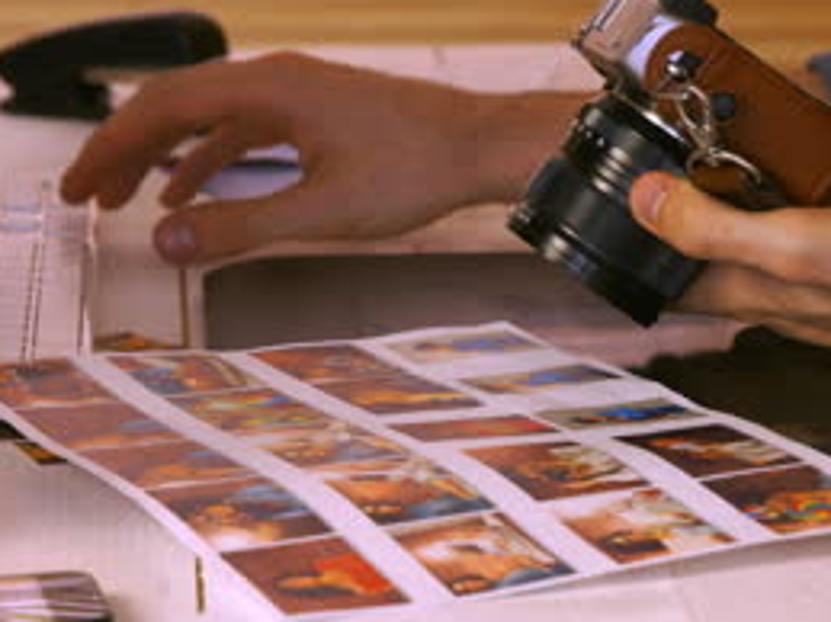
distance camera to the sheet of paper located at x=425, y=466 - 36 inches.
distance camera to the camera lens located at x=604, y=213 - 38 inches.
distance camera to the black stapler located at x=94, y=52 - 55 inches.
